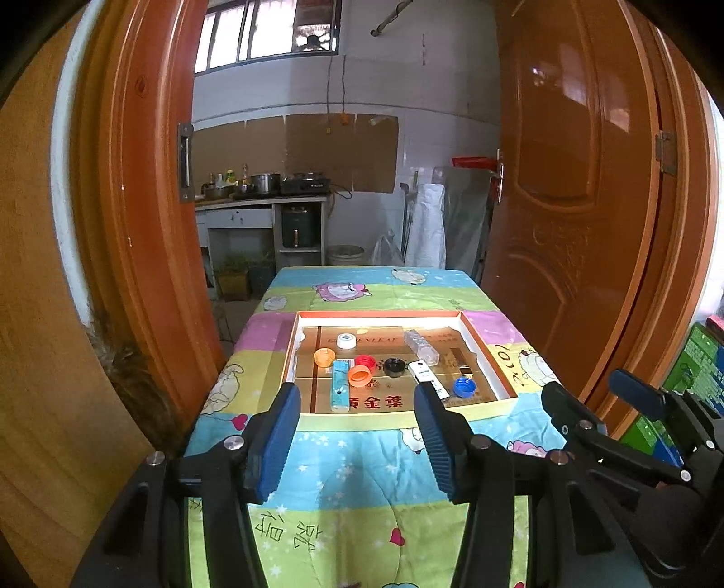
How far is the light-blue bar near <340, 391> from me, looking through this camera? about 34.1 cm
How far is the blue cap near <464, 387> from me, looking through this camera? about 35.7 cm
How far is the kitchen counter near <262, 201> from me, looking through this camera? about 157.3 cm
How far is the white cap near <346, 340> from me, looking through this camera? about 43.4 cm
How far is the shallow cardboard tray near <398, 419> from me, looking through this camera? about 29.4 cm
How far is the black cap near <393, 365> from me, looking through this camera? about 38.5 cm
